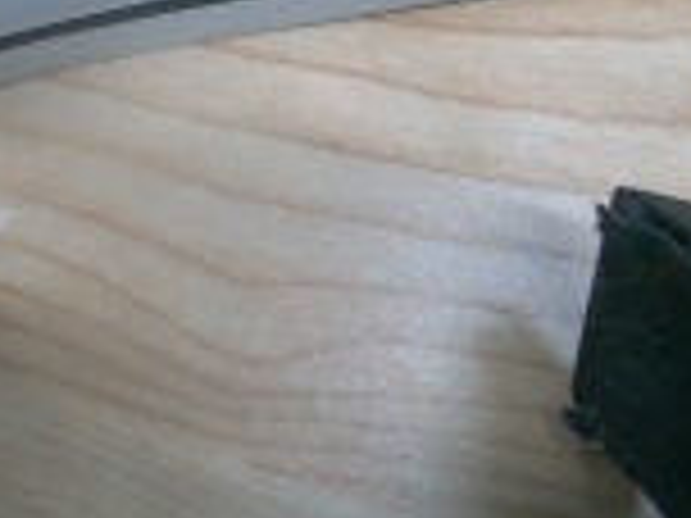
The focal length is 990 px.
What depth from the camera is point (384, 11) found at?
0.127 metres

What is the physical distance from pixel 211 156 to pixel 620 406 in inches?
1.99

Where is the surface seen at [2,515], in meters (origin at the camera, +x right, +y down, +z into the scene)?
(-0.033, 0.025, 0.093)

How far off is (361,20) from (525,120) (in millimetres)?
23

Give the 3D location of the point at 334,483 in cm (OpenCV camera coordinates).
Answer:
(-0.2, 2.2, 10.2)

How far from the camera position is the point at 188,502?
9.8cm

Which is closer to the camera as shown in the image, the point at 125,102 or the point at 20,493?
the point at 20,493

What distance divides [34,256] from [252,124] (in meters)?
0.031

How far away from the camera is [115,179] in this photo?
0.365 ft

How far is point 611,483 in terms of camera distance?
0.356ft

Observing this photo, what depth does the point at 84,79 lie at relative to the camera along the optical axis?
11.6 cm

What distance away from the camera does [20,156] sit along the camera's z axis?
11.0cm

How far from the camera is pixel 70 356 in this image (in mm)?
101

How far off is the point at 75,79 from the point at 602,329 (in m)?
0.064

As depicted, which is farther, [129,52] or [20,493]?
[129,52]

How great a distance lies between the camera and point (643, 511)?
0.108 meters

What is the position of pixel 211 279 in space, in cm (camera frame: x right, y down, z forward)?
(-1.5, 0.2, 10.8)

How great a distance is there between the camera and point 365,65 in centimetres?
12.5

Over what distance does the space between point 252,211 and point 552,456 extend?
40 millimetres

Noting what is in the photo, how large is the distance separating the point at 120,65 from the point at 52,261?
0.090 feet
